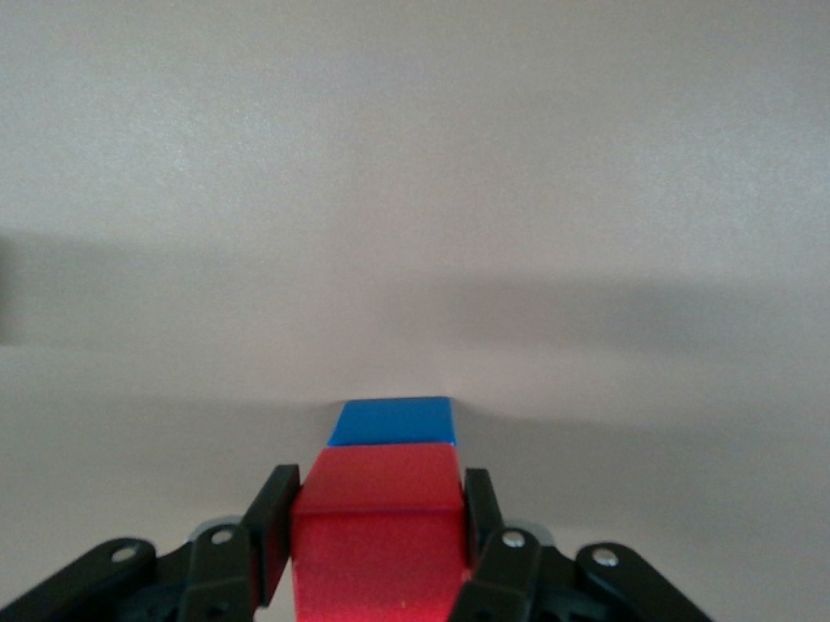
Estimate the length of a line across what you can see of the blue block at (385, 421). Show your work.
Actual span: about 5.0 cm
Edges: (336, 422), (452, 421)
Span in pixels = sqrt((452 - 336)^2 + (422 - 421)^2) = 116 px
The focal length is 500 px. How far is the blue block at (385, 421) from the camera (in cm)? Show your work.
Distance from the camera = focal length * actual span / span in pixels = 500 * 5.0 / 116 = 21.6 cm
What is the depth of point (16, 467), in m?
0.243
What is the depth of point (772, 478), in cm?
23.8
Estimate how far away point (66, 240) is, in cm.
22.4
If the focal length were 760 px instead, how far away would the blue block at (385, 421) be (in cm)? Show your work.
Distance from the camera = focal length * actual span / span in pixels = 760 * 5.0 / 116 = 32.8 cm
